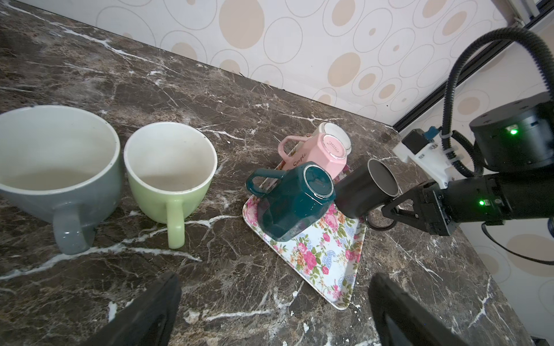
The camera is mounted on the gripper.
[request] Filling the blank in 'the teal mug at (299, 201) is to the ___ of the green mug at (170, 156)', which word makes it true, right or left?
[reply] right
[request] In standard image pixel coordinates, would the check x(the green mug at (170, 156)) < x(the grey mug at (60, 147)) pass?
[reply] no
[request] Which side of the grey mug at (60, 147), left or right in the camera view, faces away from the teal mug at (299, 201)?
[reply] left
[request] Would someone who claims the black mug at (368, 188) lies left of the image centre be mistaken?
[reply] yes
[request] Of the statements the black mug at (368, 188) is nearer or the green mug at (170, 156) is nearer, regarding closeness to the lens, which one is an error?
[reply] the black mug is nearer
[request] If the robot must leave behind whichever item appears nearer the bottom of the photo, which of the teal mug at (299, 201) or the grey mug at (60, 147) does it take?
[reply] the grey mug
